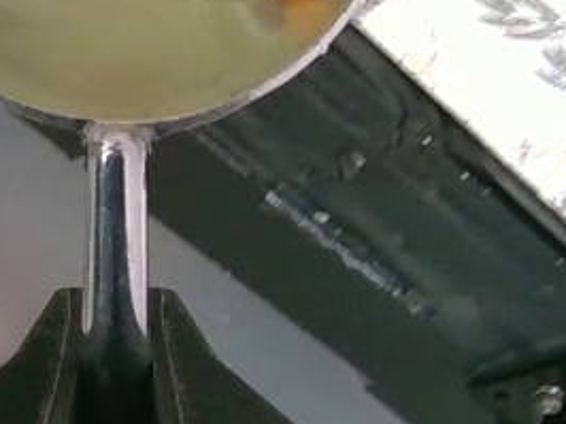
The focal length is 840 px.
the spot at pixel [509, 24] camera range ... 260 millimetres
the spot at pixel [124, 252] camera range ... 114 millimetres
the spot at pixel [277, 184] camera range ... 330 millimetres
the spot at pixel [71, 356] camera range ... 106 millimetres
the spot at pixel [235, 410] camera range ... 92 millimetres
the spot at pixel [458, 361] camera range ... 390 millimetres
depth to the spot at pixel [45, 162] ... 348 millimetres
